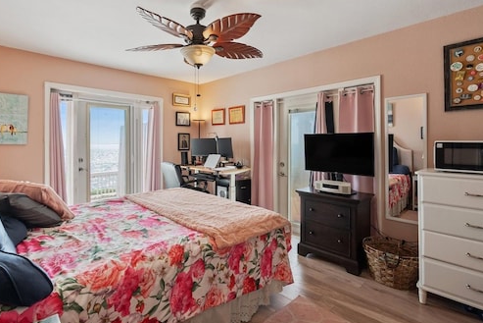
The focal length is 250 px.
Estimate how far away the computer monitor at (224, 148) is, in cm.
441.0
